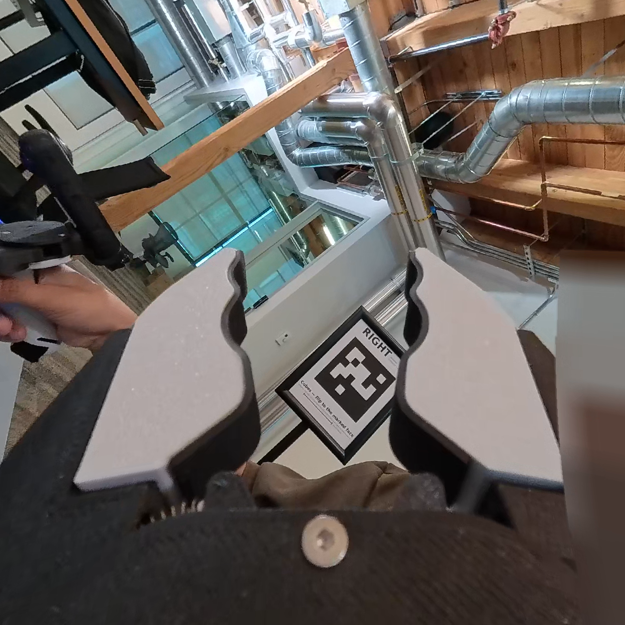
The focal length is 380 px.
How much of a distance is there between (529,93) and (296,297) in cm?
222.2

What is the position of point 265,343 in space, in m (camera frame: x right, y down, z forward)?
(-0.397, 0.249, 3.430)

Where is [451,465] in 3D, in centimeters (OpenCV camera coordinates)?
(2.4, 2.6, 6.7)

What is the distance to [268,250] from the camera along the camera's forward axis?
4347mm

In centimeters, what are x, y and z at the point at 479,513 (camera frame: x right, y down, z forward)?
(2.8, 3.3, 6.7)

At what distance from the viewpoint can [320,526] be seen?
0.055 meters

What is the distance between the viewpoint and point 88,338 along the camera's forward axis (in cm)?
37.6

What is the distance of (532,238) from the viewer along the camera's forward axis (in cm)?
315.3

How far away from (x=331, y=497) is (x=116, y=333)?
35.3cm

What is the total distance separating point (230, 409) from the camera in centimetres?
7.4

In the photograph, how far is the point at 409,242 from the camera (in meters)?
3.362

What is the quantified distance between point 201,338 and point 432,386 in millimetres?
52

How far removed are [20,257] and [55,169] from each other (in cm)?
7.5

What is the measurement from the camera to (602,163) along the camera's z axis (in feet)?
8.178

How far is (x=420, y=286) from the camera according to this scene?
105mm

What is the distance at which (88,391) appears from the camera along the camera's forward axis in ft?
0.259
